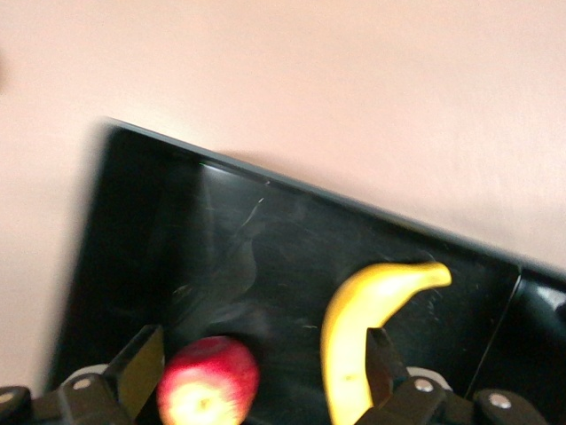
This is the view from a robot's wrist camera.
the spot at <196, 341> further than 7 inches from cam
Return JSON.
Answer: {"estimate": true}
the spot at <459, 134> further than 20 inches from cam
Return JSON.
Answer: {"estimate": false}
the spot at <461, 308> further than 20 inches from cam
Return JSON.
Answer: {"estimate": false}
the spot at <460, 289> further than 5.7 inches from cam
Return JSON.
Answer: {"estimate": true}
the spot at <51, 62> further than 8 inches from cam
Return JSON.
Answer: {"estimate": true}
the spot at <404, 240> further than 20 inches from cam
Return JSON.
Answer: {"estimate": false}
